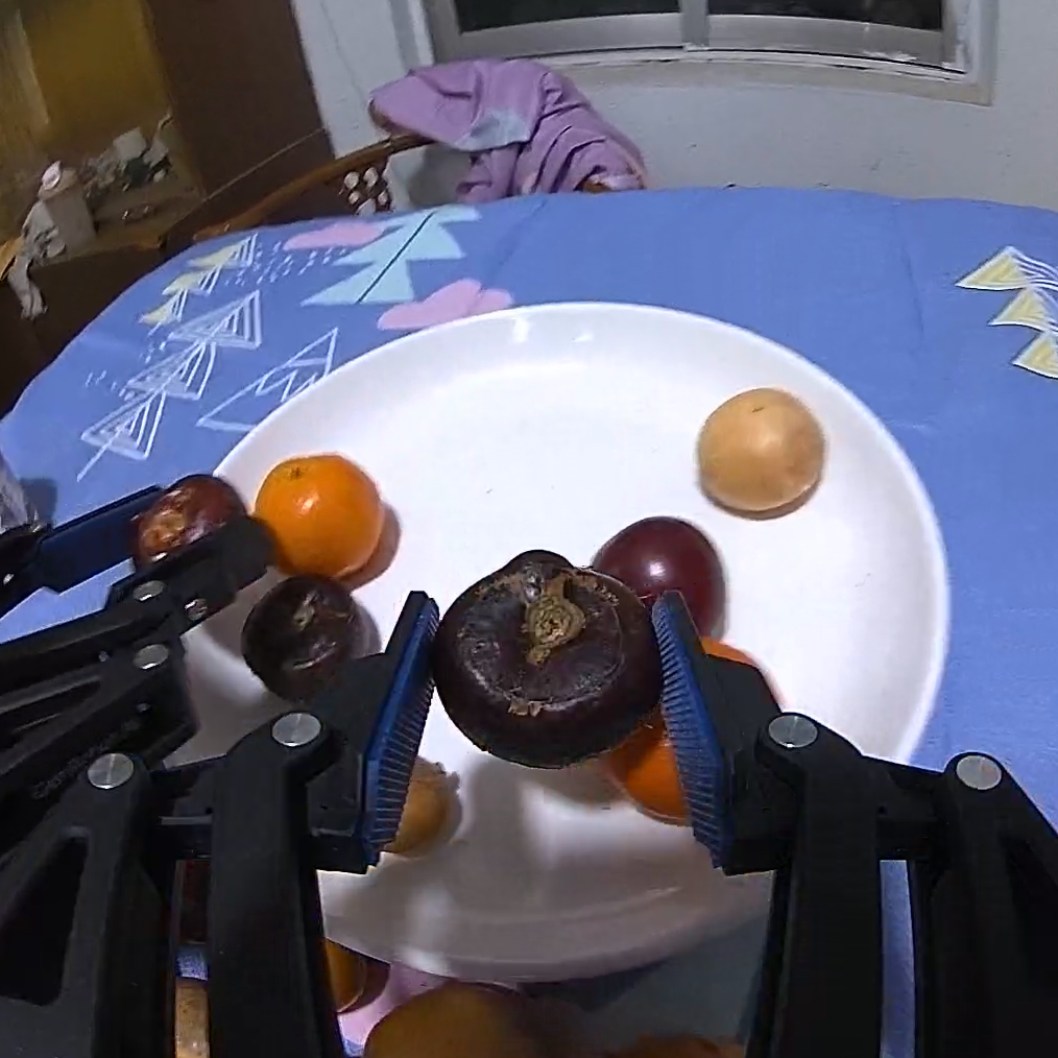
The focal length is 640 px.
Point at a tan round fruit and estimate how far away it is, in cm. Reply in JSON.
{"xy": [762, 450], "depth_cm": 20.3}
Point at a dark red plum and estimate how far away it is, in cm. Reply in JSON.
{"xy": [664, 564], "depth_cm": 16.5}
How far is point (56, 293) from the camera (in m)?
1.000
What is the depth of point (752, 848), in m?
0.063
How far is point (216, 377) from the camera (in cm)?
36.1
